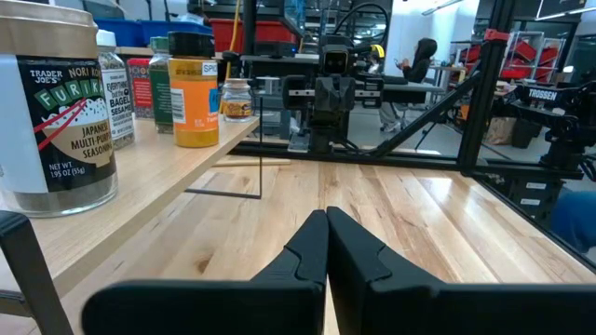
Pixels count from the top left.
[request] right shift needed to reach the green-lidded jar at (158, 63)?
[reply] no
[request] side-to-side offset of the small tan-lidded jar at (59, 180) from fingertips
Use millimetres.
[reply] 150 to the left
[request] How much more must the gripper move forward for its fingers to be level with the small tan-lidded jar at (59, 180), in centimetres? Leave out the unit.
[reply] 6.4
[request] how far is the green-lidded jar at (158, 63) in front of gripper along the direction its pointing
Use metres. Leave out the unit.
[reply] 0.261
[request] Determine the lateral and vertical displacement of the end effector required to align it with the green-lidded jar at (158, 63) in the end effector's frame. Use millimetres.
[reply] 170 to the left / 53 up
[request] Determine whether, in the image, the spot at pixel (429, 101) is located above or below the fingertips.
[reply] above
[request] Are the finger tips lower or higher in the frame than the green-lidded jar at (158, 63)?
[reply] lower
